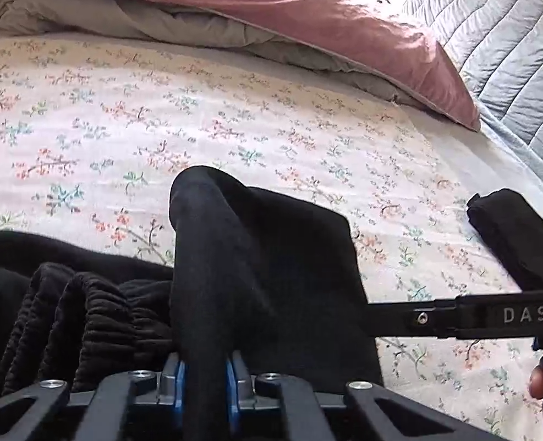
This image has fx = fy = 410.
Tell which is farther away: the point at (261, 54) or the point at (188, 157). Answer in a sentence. Between the point at (261, 54) and the point at (188, 157), the object deeper in the scene is the point at (261, 54).
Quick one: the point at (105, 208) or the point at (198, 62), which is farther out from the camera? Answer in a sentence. Looking at the point at (198, 62) and the point at (105, 208), the one further back is the point at (198, 62).
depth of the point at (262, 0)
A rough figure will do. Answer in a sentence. The estimated depth of the point at (262, 0) from the camera is 70 cm.
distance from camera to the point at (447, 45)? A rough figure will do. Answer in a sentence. From the viewpoint of this photo, the point at (447, 45) is 139 cm away.
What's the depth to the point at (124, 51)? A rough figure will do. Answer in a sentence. Seen from the camera, the point at (124, 51) lies at a depth of 59 cm.
